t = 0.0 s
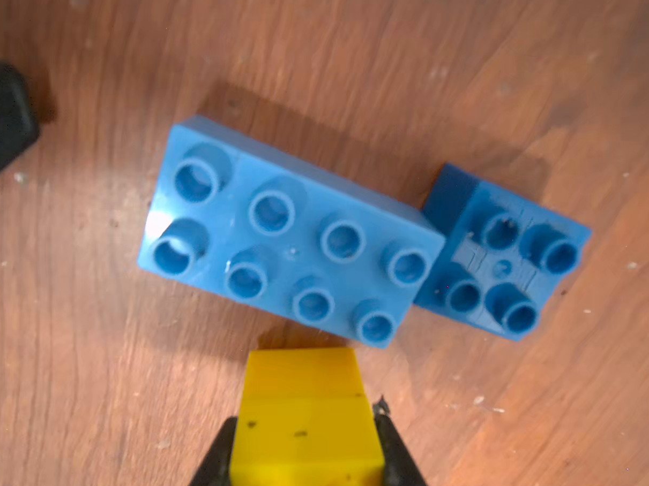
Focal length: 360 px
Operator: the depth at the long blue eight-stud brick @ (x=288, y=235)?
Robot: Around 7.7 centimeters.
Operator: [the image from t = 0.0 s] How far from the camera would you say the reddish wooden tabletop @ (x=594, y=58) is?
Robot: 9.1 centimeters.
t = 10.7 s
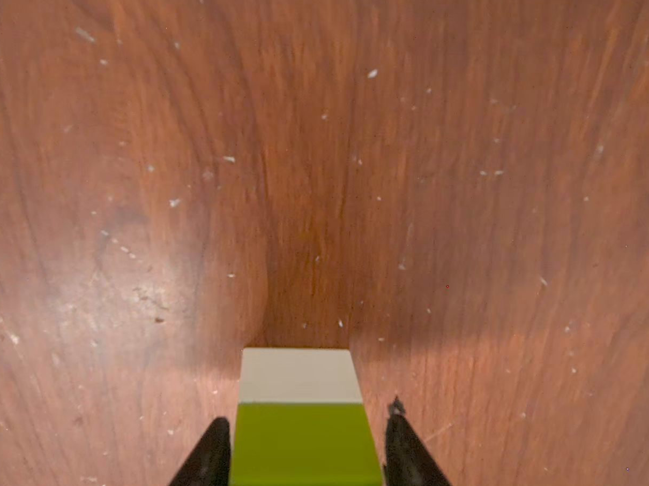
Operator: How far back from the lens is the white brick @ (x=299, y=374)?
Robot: I'd say 10.2 centimeters.
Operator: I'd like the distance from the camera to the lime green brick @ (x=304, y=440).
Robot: It's 8.0 centimeters away.
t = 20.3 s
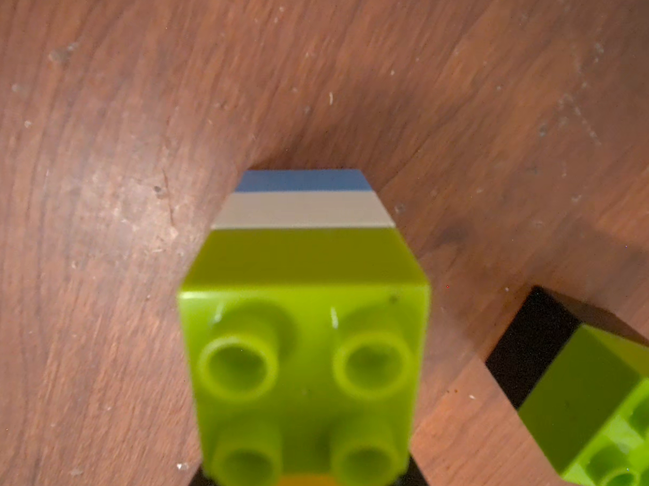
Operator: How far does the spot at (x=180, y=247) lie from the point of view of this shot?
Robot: 10.1 centimeters from the camera.
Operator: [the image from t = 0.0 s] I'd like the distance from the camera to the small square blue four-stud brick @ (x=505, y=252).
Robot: About 8.3 centimeters from the camera.
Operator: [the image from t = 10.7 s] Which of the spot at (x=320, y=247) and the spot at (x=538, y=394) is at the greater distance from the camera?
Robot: The spot at (x=538, y=394) is the more distant one.
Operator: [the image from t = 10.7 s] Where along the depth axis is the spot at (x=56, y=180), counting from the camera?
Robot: Close to 9.2 centimeters.
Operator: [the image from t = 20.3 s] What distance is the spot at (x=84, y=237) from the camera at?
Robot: It's 9.8 centimeters away.
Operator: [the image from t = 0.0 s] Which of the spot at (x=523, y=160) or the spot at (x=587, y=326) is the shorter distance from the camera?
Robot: That would be the spot at (x=523, y=160).
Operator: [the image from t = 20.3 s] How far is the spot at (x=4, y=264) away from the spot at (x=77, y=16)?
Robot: That's roughly 6.6 centimeters.
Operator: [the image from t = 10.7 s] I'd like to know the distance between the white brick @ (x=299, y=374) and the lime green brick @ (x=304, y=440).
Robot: ~2.3 centimeters
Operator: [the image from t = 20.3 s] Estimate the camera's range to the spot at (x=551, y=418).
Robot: The depth is 9.8 centimeters.
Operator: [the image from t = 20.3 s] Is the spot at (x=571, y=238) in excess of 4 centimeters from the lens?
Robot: yes
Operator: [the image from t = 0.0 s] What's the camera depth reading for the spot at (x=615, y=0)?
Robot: Looks like 8.6 centimeters.
